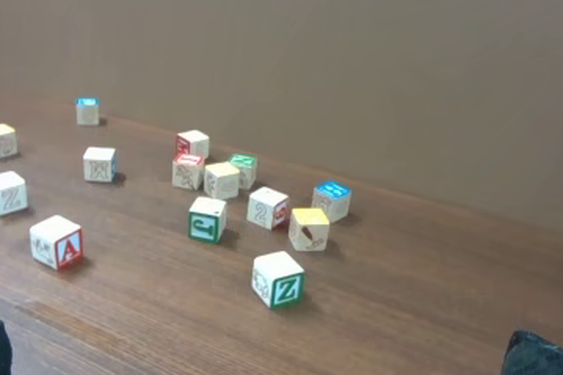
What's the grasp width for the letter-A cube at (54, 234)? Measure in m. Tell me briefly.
The width of the letter-A cube at (54, 234) is 0.041 metres.
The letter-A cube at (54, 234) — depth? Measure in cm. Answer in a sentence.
In this image, the depth of the letter-A cube at (54, 234) is roughly 41.5 centimetres.
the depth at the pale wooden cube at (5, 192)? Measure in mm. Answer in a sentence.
The pale wooden cube at (5, 192) has a depth from the camera of 480 millimetres.
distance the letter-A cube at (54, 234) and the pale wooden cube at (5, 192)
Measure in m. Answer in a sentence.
The distance separating the letter-A cube at (54, 234) and the pale wooden cube at (5, 192) is roughly 0.103 metres.
